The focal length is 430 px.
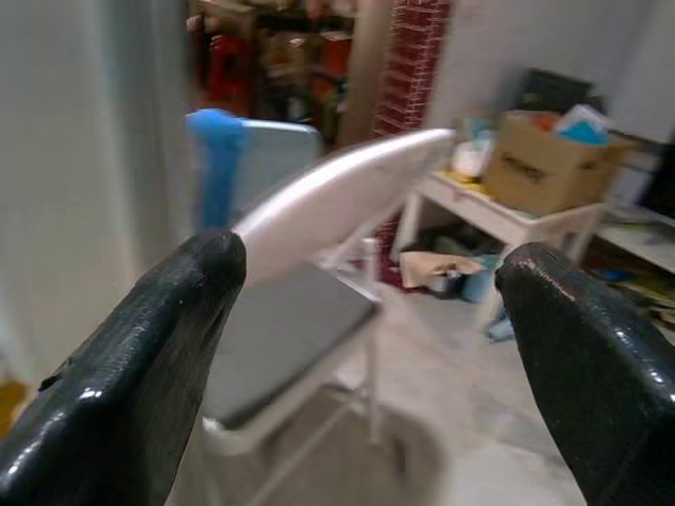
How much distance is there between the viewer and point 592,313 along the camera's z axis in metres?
0.071

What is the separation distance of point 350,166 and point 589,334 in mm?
322

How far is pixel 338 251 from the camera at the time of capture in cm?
84.8

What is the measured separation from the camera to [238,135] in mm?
804

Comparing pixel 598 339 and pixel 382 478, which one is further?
pixel 382 478

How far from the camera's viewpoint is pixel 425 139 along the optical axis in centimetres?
48.0

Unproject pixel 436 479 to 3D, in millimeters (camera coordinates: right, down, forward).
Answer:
(206, 491, 905)

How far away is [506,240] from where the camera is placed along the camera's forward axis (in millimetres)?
1225

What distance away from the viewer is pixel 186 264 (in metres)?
0.079

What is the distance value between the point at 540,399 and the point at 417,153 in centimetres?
42.3

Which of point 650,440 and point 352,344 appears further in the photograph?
point 352,344

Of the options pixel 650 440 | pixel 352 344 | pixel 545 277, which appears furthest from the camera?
pixel 352 344

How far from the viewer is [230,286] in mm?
93

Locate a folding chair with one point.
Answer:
(306, 337)

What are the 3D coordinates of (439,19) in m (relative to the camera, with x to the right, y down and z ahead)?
(0.291, -0.662, 1.239)

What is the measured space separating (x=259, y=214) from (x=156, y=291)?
0.290 meters

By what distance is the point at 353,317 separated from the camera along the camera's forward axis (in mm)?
783
